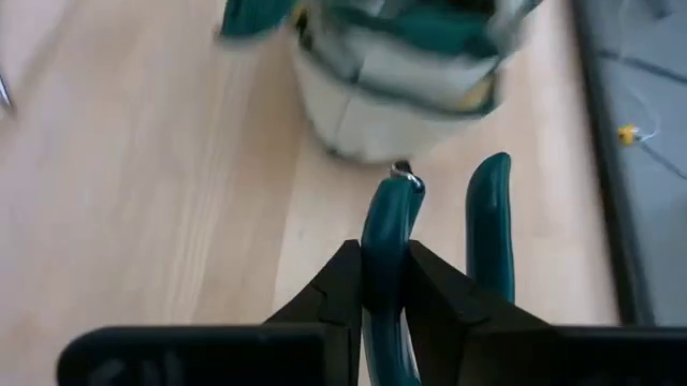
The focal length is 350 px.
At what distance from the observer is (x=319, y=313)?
6.2 centimetres

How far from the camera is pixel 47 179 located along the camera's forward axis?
0.223m

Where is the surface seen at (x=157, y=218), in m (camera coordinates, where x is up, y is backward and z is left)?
(-0.016, -0.233, 0.127)

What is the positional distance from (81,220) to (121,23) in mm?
162

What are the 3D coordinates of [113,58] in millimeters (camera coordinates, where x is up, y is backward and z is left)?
(105, -261, 177)

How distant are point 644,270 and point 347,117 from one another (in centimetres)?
31.5

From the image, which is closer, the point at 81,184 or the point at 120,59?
the point at 81,184

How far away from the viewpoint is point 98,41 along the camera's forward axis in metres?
0.262

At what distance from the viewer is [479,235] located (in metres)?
0.103

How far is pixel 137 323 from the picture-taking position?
0.692 feet

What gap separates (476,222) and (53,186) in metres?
0.259

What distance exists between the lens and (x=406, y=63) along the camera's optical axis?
0.552ft

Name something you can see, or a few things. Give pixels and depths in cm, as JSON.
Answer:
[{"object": "pruning shears", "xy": [388, 231], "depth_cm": 9.2}]

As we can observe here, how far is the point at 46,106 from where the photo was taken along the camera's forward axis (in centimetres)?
23.8

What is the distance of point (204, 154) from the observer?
25.6 cm

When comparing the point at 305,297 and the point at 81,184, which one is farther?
the point at 81,184

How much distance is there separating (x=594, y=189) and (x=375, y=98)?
0.944 feet

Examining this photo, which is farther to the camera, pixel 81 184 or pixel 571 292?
pixel 571 292
